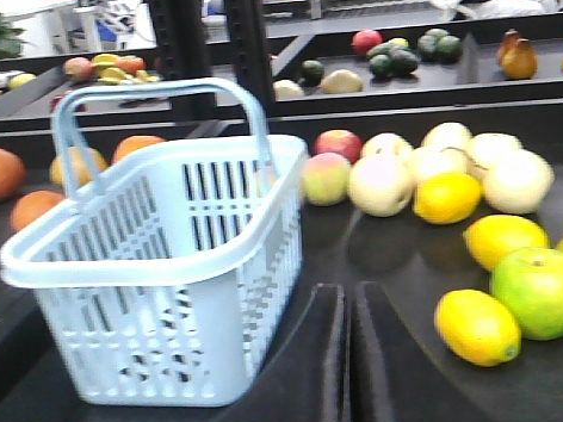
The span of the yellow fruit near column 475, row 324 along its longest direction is 7.8cm.
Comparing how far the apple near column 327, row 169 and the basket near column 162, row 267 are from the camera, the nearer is the basket.
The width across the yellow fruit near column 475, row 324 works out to 5.5cm.
